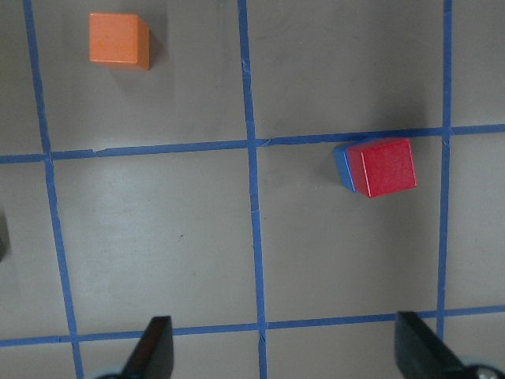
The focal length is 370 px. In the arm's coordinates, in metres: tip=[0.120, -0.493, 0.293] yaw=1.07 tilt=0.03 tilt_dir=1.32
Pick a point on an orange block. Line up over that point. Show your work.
Orange block: pixel (118, 35)
Spot straight below the gripper: (258, 214)
Gap right in the picture ≈ -0.139 m
Gap up in the picture ≈ 0.198 m
Picture right, in the arm's axes = (cos(yaw), sin(yaw)) = (cos(1.07), sin(1.07)) = (0.480, 0.877)
Picture up, in the arm's axes = (-sin(yaw), cos(yaw)) = (-0.877, 0.480)
Move = gap right · picture right + gap up · picture up = -0.139 · (0.480, 0.877) + 0.198 · (-0.877, 0.480) = (-0.240, -0.027) m
Target = tip + move = (0.120, -0.493) + (-0.240, -0.027) = (-0.120, -0.520) m
Distance to move = √((-0.240)² + (-0.027)²) = 0.242 m
Lined up before moving (within 0.02 m)? 0.242 ≥ 0.02, so no
